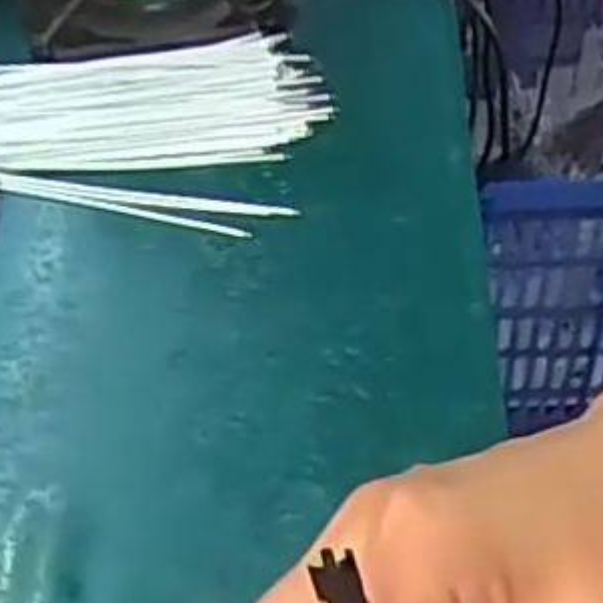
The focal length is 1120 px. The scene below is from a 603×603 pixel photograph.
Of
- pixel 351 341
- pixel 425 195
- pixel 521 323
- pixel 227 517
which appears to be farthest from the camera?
pixel 521 323

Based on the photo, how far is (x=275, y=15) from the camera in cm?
53.0

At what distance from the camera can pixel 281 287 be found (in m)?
0.425

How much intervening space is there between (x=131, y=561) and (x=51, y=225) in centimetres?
16.0

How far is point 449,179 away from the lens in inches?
17.85

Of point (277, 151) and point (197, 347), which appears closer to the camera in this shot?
point (197, 347)

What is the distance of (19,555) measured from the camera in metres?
0.357

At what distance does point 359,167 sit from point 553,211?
464mm

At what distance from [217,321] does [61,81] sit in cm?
16.1

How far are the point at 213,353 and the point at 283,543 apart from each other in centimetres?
8.2

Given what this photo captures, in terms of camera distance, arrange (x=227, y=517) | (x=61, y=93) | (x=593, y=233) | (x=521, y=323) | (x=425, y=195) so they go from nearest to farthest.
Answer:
(x=227, y=517) < (x=425, y=195) < (x=61, y=93) < (x=593, y=233) < (x=521, y=323)

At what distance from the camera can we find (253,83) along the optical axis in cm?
50.2

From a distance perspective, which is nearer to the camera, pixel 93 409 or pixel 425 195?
pixel 93 409

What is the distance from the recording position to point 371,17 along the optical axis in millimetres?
536

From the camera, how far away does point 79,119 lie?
0.490 meters

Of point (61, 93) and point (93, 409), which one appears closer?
point (93, 409)

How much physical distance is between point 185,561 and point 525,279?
2.142 ft

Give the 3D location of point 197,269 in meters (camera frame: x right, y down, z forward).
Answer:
(-0.040, -0.012, 0.436)

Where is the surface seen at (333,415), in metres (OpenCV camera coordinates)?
(0.011, 0.039, 0.384)

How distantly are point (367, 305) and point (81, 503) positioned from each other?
123 mm

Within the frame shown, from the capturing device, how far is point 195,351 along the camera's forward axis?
409 mm

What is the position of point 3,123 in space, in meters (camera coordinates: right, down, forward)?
(-0.129, -0.077, 0.491)

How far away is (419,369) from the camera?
0.396 meters
